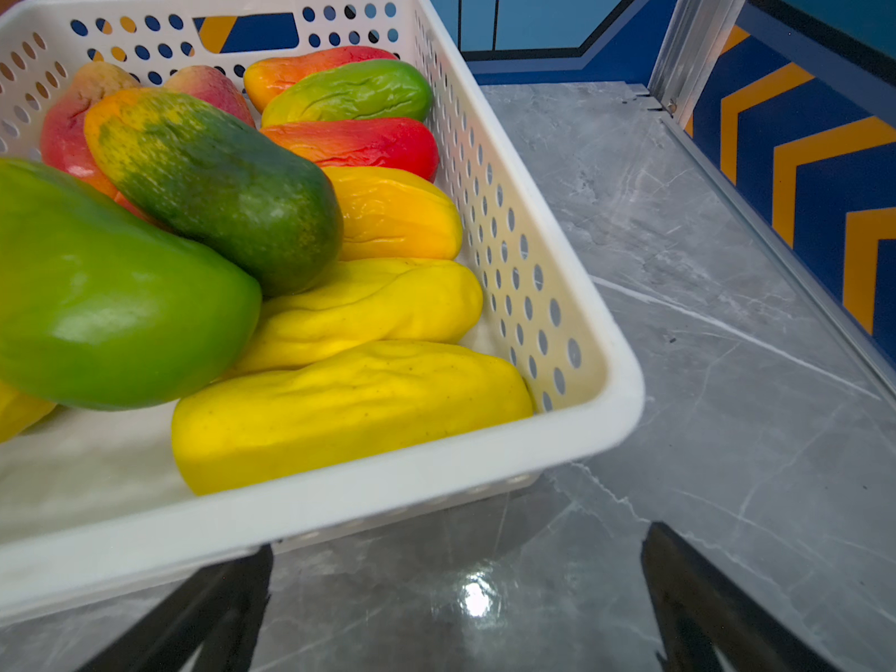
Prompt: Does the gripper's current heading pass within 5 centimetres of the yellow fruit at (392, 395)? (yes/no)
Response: yes

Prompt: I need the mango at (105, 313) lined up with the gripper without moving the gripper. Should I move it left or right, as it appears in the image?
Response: right

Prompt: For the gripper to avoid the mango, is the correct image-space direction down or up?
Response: down

